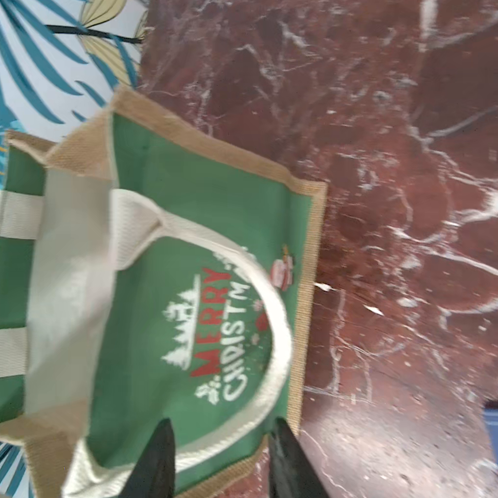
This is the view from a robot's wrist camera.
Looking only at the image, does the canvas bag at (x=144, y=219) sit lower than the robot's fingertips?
No.
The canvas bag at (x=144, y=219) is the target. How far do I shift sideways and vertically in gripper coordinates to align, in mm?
41 millimetres left, 21 millimetres up.
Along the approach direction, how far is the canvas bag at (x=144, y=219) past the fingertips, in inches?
3.9 inches.
